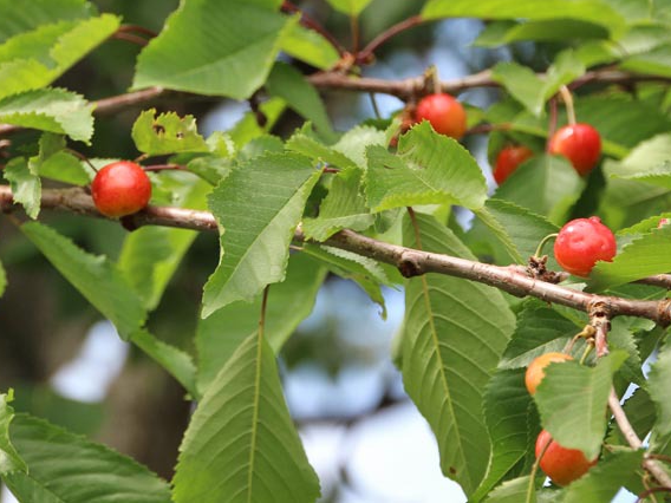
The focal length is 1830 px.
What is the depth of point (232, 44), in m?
0.62
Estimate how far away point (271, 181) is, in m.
0.50
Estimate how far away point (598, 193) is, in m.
0.65
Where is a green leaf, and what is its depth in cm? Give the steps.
Location: (450, 354)
Edges: (434, 220), (467, 491)
Size in pixels = √((467 − 434)² + (491 − 220)²) = 273 px
True size ≈ 8.0 cm
Distance = focal length × true size ÷ size in pixels = 1830 × 8.0 ÷ 273 = 53.6 cm
